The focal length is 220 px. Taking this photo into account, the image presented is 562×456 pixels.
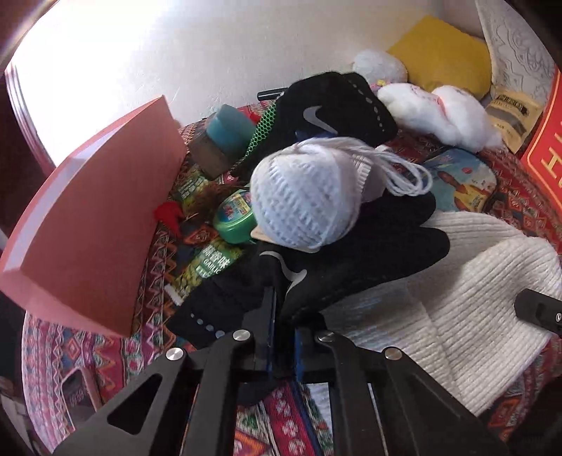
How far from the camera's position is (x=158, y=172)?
260mm

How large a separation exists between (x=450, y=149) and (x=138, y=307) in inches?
17.42

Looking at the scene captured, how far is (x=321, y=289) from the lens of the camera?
108 mm

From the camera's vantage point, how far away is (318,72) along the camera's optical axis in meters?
0.516

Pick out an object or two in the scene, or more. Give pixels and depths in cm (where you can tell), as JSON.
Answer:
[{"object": "green round tin", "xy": [235, 220], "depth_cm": 17.0}, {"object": "patterned bedspread", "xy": [147, 276], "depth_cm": 20.1}, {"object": "white plush toy", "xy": [438, 116], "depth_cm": 20.1}, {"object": "pink box", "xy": [91, 224]}, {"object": "black glove", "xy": [337, 266], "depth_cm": 11.6}]

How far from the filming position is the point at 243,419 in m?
0.107

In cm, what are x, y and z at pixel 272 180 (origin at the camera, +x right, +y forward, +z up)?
(-0.4, 10.4, 2.8)

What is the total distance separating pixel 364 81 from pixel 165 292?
289 millimetres

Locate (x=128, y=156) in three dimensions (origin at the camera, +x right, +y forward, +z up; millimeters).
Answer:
(-175, 193, 93)

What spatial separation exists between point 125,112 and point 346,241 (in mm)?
737

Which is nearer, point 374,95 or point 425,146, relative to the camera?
point 374,95

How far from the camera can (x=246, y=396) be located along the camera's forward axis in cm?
11.2

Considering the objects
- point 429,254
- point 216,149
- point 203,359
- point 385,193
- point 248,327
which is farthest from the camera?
point 216,149

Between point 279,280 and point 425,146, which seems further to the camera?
point 425,146

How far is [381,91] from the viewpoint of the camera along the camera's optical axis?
0.266m

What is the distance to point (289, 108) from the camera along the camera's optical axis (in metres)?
0.155

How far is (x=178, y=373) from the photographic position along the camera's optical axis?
0.055 metres
